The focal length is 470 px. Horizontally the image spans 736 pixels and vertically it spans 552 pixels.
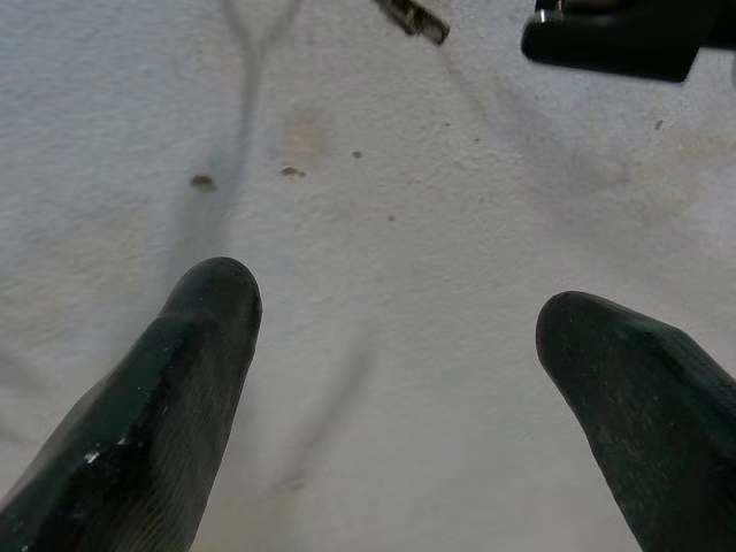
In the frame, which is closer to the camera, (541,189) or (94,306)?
(94,306)

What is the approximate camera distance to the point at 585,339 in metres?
0.087

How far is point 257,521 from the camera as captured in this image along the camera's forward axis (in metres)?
0.279

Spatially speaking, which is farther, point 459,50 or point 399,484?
point 399,484

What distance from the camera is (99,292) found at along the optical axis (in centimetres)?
18.9

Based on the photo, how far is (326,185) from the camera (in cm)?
19.5

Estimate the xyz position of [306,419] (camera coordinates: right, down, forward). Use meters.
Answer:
(-0.032, 0.080, 0.253)

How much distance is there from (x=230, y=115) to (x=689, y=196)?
244mm

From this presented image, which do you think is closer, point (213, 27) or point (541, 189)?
point (213, 27)

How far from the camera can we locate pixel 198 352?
69 mm

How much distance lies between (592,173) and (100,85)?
0.216 metres

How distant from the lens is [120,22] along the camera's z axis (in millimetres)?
150

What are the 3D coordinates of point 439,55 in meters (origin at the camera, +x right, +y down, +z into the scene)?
(0.029, -0.086, 0.182)

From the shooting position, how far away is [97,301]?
0.190 m

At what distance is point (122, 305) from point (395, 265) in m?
0.121

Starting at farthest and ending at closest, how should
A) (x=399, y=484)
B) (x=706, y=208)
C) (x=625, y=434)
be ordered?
1. (x=399, y=484)
2. (x=706, y=208)
3. (x=625, y=434)

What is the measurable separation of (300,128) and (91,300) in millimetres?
111

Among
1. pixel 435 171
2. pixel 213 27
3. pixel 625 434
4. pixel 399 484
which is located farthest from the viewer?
pixel 399 484

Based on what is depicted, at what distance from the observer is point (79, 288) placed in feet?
0.609

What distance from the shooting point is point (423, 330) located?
248mm

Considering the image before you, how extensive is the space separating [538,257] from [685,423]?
19.0cm

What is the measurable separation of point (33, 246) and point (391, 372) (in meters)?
0.173

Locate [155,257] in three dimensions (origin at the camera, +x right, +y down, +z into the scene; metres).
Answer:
(-0.085, -0.007, 0.189)
